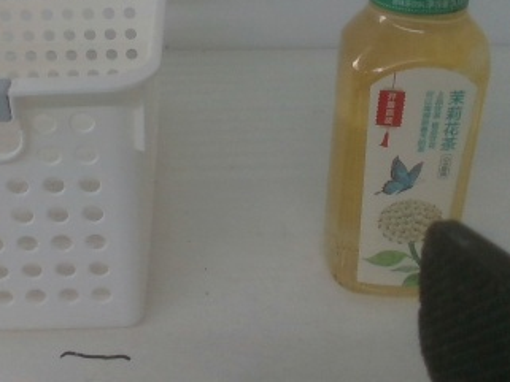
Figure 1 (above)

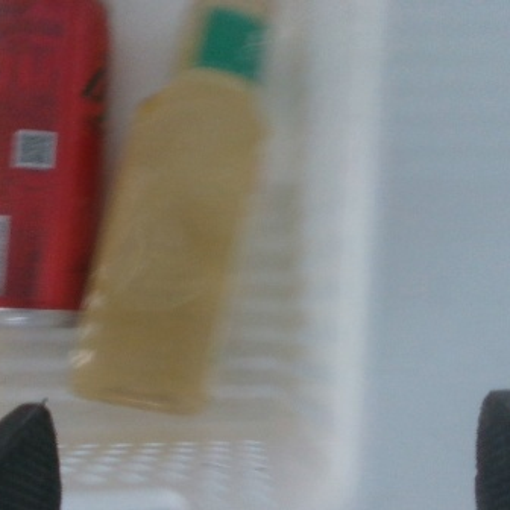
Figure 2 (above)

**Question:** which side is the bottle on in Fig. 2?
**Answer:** Left

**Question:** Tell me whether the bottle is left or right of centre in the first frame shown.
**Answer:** Right

